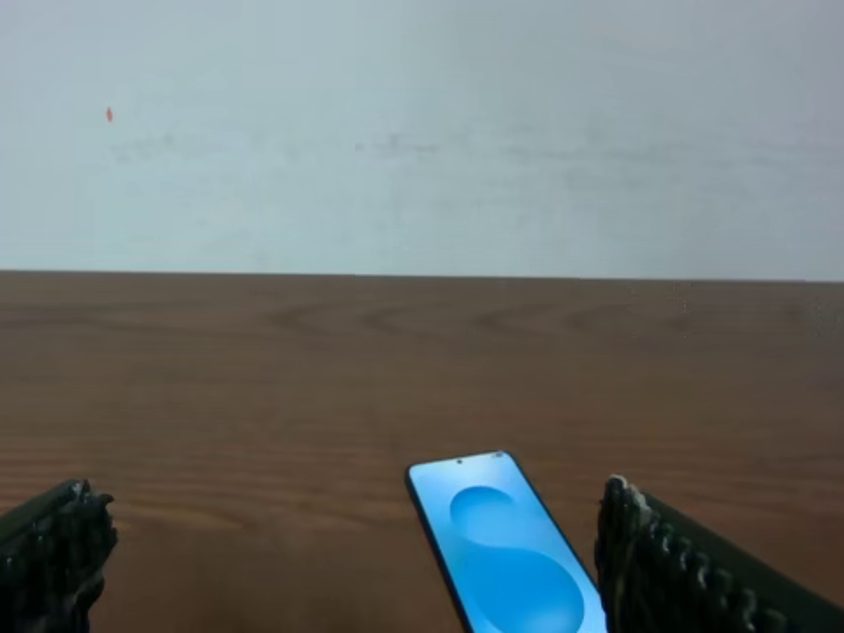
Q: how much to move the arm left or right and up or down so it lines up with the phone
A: right 3.3 inches, down 7.2 inches
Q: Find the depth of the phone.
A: 11.8 inches
